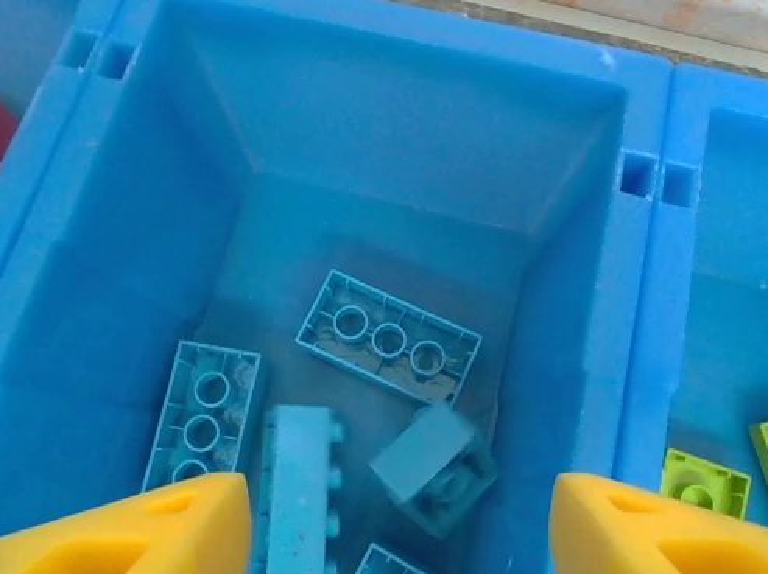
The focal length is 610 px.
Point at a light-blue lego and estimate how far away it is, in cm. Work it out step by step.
Position in the image: (379, 336)
Endpoints: (312, 306), (467, 376)
Apparent size = √((467 − 312)² + (376 − 306)²) = 170 px
Actual size ≈ 6.5 cm
Distance = focal length × actual size / apparent size = 610 × 6.5 / 170 = 23.3 cm
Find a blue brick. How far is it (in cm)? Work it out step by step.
Position in the image: (206, 430)
Endpoints: (162, 411), (251, 434)
Apparent size = √((251 − 162)² + (434 − 411)²) = 92 px
Actual size ≈ 3.3 cm
Distance = focal length × actual size / apparent size = 610 × 3.3 / 92 = 21.9 cm
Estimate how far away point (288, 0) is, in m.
0.171
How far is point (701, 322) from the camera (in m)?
0.255
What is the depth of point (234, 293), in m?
0.260
